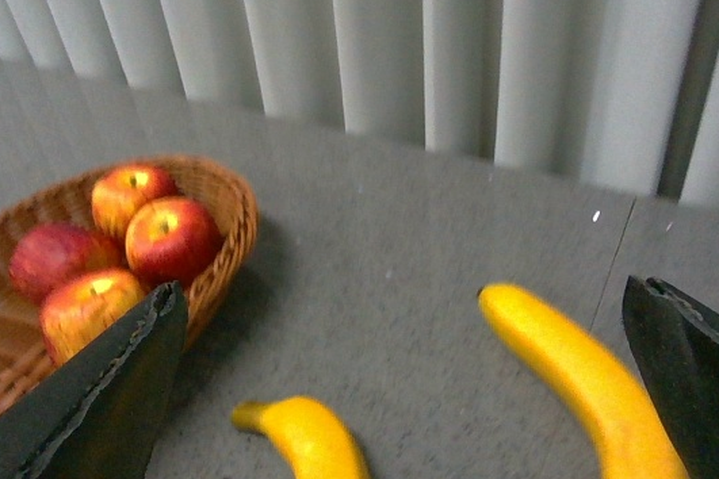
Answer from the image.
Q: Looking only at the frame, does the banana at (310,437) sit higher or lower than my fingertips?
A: Lower
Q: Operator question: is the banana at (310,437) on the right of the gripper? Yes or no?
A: No
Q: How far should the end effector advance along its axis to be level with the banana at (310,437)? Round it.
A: 4 inches
